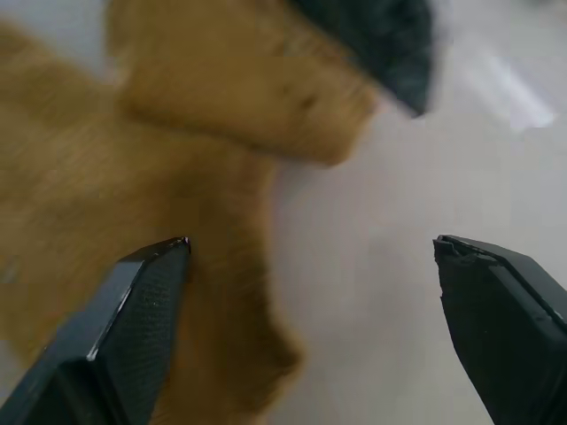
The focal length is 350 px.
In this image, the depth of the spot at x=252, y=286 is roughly 9.3 cm.
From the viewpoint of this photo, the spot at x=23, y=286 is 8.9 cm away.
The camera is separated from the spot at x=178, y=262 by 8.7 cm.
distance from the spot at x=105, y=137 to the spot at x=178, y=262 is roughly 4.6 cm
